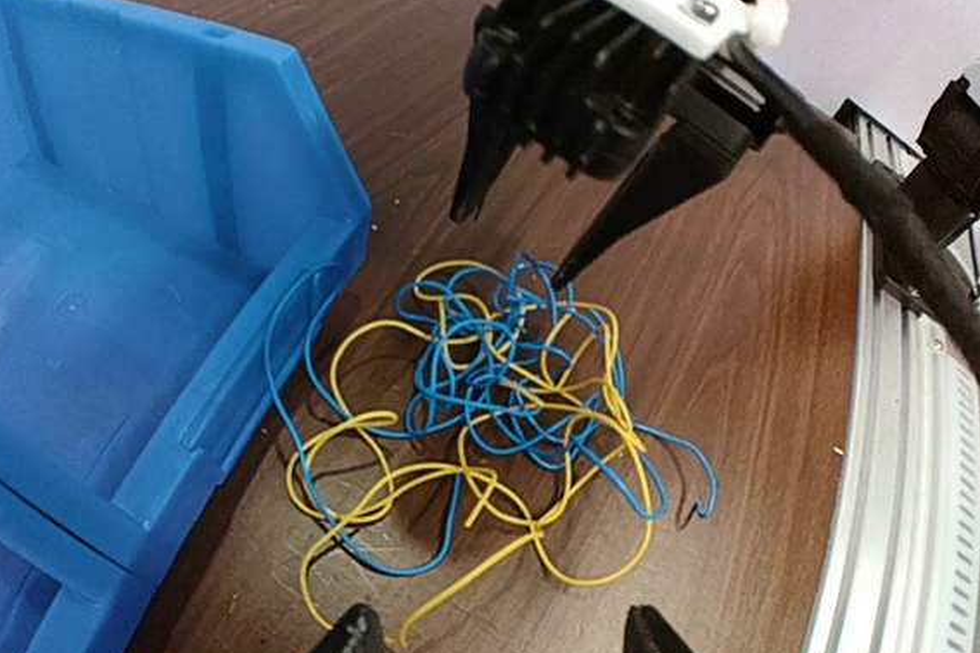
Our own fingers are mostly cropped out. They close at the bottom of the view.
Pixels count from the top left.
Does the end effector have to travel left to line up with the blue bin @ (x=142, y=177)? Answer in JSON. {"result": true}
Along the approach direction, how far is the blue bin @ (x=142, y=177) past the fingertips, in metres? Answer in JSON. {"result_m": 0.172}
